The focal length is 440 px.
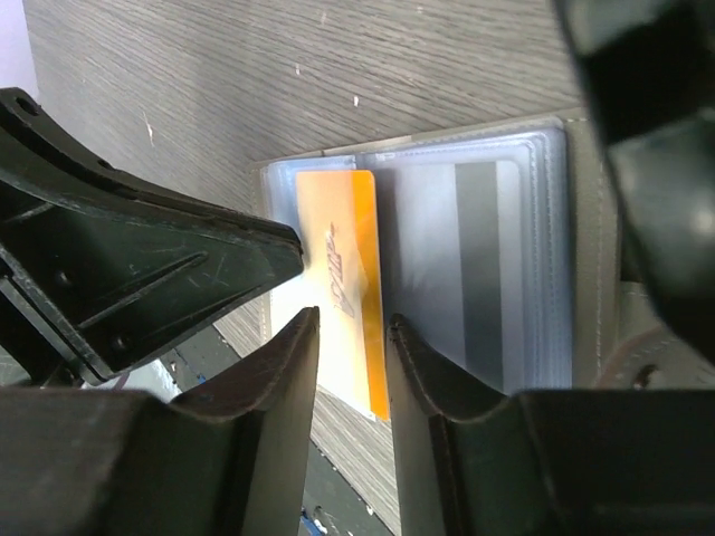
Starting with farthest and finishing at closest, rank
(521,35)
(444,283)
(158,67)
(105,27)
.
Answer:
(105,27) > (158,67) > (444,283) > (521,35)

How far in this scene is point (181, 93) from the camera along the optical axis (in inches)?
9.59

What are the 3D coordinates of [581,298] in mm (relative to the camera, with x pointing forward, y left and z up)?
(112, -57, -8)

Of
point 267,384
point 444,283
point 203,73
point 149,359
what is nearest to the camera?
point 267,384

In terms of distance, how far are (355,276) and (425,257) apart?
2.8cm

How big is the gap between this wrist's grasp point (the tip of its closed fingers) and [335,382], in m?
0.043

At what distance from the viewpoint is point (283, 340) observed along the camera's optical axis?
0.372ft

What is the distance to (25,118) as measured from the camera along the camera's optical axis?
149 millimetres

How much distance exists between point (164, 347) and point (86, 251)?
0.043 metres

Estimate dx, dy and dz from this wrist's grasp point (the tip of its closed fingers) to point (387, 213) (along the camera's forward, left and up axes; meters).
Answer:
(-0.002, -0.012, 0.036)

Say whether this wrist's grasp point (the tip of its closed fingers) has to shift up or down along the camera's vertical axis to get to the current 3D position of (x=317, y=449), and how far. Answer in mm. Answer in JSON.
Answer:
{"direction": "down", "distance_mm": 79}

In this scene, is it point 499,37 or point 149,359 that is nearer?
point 499,37

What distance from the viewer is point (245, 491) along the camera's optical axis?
62mm

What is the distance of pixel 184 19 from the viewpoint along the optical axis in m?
0.222

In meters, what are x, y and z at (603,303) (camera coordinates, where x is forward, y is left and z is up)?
(0.108, -0.061, -0.009)

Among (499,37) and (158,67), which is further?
(158,67)

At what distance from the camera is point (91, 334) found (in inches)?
5.82

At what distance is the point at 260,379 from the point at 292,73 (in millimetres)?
131

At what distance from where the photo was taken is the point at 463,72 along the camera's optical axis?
12.0 centimetres

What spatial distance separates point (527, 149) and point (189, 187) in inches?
8.39

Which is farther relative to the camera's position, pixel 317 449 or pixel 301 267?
pixel 317 449

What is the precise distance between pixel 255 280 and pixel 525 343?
0.098 metres

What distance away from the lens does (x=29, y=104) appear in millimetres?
159

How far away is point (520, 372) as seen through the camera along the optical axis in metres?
0.125

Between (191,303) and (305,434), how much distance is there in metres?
0.076

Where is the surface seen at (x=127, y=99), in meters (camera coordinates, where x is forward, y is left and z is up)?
(0.304, 0.162, 0.118)

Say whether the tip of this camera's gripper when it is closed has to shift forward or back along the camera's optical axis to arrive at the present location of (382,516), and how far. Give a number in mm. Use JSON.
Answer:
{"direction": "forward", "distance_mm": 53}
